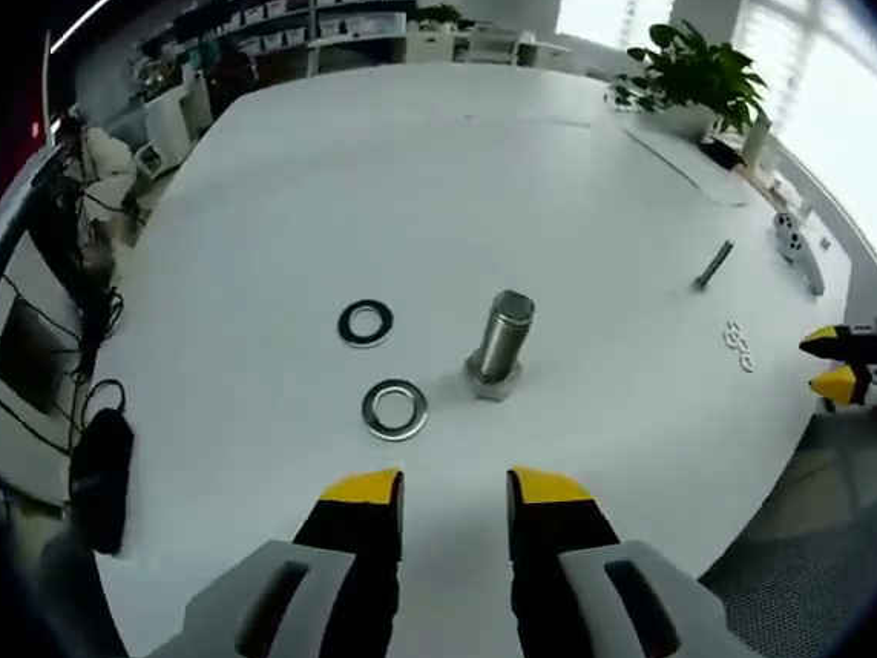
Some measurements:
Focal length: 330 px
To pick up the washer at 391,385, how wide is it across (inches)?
1.4
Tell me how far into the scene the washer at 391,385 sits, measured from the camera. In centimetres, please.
18.3
